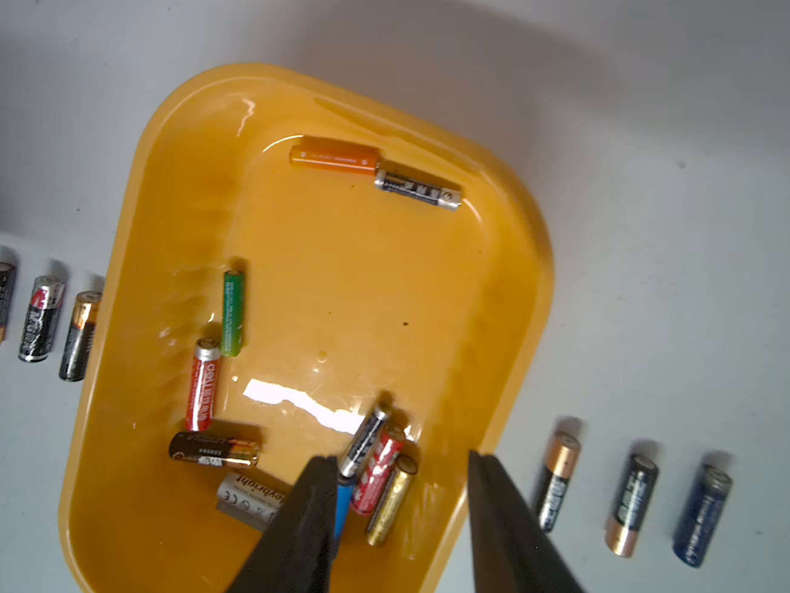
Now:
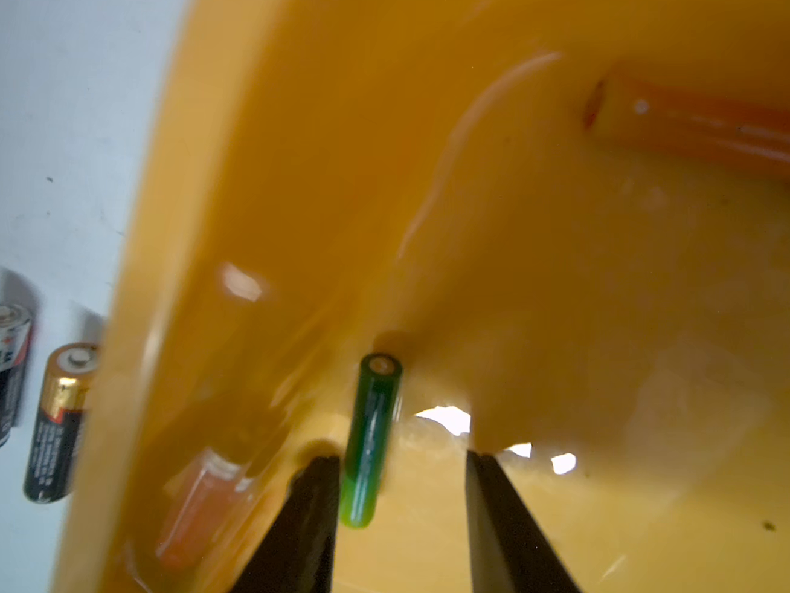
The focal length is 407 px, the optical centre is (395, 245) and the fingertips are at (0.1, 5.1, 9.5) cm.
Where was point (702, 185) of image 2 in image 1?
[345, 180]
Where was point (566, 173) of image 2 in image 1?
[296, 181]
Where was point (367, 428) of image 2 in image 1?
[229, 296]
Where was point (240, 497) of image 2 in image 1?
[174, 355]
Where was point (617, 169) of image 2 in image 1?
[311, 177]
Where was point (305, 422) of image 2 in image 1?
[201, 310]
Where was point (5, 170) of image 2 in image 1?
[56, 209]
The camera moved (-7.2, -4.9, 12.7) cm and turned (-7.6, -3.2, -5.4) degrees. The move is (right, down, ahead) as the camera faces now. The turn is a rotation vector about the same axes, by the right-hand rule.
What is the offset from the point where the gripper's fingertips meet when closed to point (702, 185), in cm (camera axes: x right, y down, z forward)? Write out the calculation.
In image 1: (345, 180)
Lens distortion: small
Without the rotation = (345, 180) rotated by (7.6, 3.2, 5.4) degrees = (376, 120)
Parallax in x = 376 − 702 = -326 px
Pixels from centre = 376 − 395 = -19 px
Depth = (focal length × move right − pixels from centre × move ahead) ÷ parallax = (407 × (-7.2) − (-19) × 12.7) ÷ (-326) = (-2930.4 − (-241.3)) ÷ (-326) = -2689.1 ÷ (-326) = 8.2 cm
Right of the camera = (x − centre x) × depth ÷ focal length = (702 − 395) × 8.2 ÷ 407 = 6.2 cm
Down from the camera = (y − centre y) × depth ÷ focal length = (185 − 245) × 8.2 ÷ 407 = -1.2 cm
From the fingertips = (right, down, depth) − fingertips = (6.2, -1.2, 8.2) − (0.1, 5.1, 9.5) = (6.1, -6.3, -1.3) cm
Would the fingertips close on that exact spot? no
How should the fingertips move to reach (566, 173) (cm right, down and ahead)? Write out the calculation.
In image 1: (296, 181)
Lens distortion: small
Without the rotation = (296, 181) rotated by (7.6, 3.2, 5.4) degrees = (326, 117)
Parallax in x = 326 − 566 = -240 px
Pixels from centre = 326 − 395 = -69 px
Depth = (focal length × move right − pixels from centre × move ahead) ÷ parallax = (407 × (-7.2) − (-69) × 12.7) ÷ (-240) = (-2930.4 − (-876.3)) ÷ (-240) = -2054.1 ÷ (-240) = 8.6 cm
Right of the camera = (x − centre x) × depth ÷ focal length = (566 − 395) × 8.6 ÷ 407 = 3.6 cm
Down from the camera = (y − centre y) × depth ÷ focal length = (173 − 245) × 8.6 ÷ 407 = -1.5 cm
From the fingertips = (right, down, depth) − fingertips = (3.6, -1.5, 8.6) − (0.1, 5.1, 9.5) = (3.5, -6.6, -0.9) cm
Would the fingertips close on that exact spot? no
